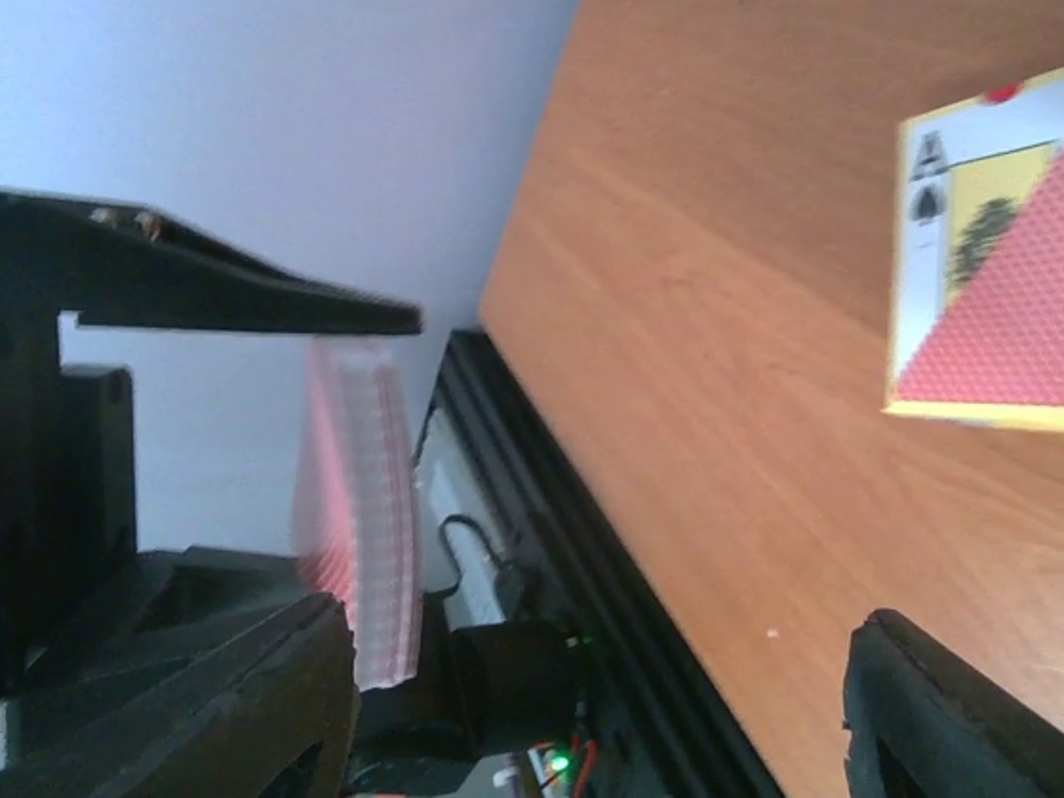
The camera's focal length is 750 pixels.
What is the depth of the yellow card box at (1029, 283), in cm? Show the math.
Physical span ≈ 9.1 cm
Edge pixels: (1024, 427), (1038, 79)
Span in the image = √((1038 - 1024)² + (427 - 79)²) = 348 px
Depth = focal length × physical span / span in the image = 750 × 9.1 / 348 = 19.6 cm
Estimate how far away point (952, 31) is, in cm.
23.9
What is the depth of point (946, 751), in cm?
6.6
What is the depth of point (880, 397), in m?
0.251
